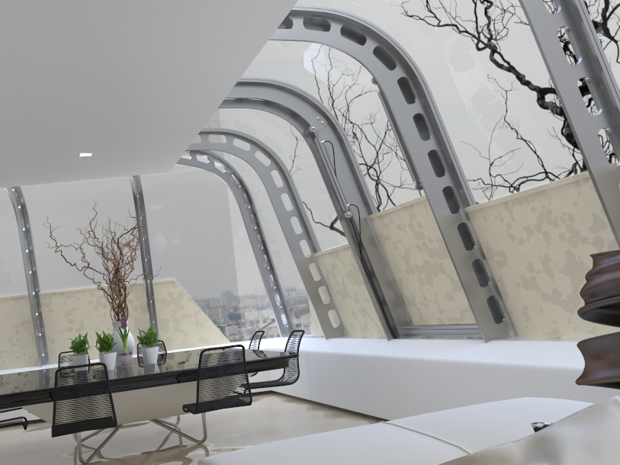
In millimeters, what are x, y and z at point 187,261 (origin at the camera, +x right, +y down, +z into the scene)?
(-1727, 413, 9452)

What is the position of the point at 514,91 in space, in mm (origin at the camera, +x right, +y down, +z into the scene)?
(1298, -900, 4356)

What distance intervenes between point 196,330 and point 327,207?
3.31m

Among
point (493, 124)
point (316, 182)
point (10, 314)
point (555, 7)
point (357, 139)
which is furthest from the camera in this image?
point (10, 314)

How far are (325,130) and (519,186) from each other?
233 centimetres

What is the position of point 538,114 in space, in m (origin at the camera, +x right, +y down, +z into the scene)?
(1.41, -0.73, 4.25)

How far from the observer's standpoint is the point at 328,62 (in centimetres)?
572

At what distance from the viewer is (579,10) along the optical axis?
3.70 m

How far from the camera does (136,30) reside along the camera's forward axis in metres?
4.06

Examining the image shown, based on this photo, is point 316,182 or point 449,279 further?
point 316,182

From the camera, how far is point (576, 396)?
389cm

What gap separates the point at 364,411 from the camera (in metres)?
6.47

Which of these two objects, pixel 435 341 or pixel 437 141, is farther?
pixel 435 341

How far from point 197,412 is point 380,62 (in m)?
2.92

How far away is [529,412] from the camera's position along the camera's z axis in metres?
1.53

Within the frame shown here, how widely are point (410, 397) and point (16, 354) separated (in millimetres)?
6083

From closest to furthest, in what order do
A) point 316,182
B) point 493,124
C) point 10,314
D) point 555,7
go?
1. point 555,7
2. point 493,124
3. point 316,182
4. point 10,314

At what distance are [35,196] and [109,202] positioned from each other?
0.96 metres

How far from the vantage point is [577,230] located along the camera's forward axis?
4.21 meters

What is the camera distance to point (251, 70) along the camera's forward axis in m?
5.96

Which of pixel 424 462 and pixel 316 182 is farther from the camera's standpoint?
pixel 316 182

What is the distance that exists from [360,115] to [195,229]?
4.04 metres

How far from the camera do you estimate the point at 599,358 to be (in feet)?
9.06
